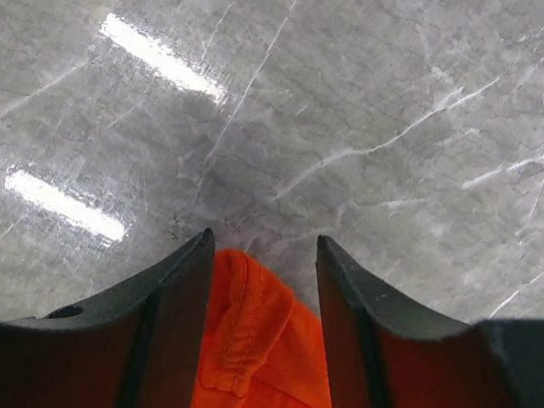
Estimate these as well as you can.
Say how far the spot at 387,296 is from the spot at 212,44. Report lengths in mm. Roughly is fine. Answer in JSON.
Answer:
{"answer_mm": 124}
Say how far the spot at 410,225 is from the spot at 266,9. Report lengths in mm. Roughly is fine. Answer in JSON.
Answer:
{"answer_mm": 123}
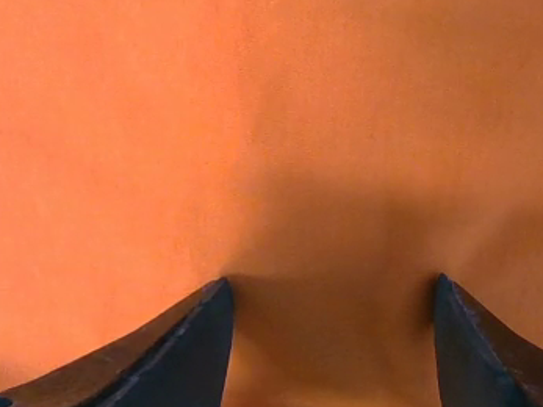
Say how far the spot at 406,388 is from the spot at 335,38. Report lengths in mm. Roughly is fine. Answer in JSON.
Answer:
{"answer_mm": 89}
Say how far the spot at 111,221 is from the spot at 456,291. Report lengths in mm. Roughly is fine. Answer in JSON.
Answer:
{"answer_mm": 82}
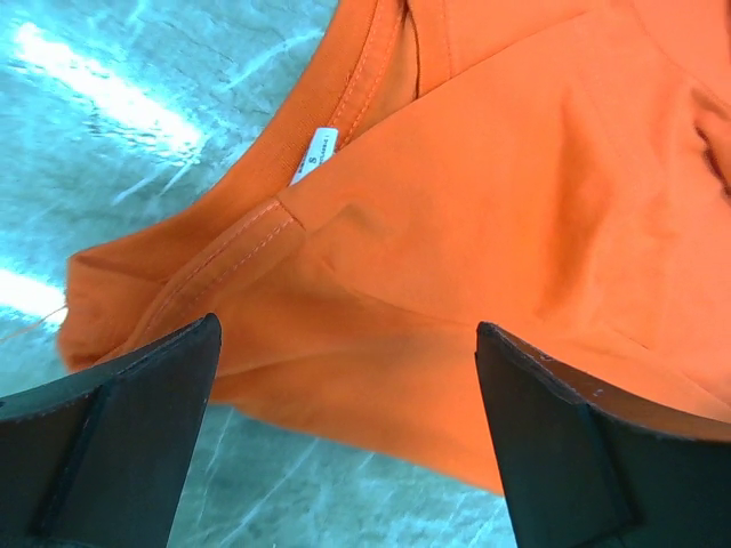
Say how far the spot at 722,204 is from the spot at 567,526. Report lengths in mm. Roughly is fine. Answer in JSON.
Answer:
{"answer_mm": 330}
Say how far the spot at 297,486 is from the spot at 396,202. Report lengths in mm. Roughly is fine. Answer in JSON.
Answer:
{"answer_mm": 139}
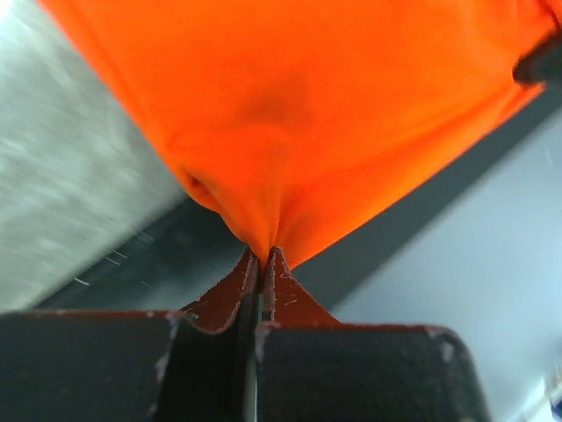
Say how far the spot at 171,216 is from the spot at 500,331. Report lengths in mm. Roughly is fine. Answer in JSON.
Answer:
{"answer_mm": 359}
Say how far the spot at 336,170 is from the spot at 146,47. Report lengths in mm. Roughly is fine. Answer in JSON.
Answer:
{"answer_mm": 90}
